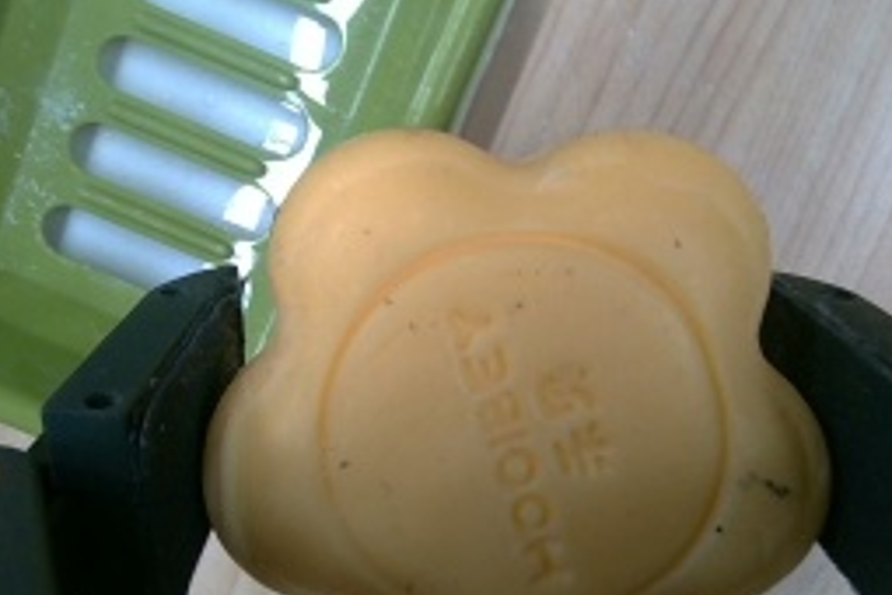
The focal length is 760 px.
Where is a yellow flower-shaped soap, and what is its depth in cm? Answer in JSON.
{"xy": [515, 463], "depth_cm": 6.4}
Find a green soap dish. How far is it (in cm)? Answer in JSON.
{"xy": [134, 43], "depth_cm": 14.5}
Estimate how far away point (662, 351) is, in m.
0.07
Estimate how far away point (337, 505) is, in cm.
6.4
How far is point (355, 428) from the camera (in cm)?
6.4
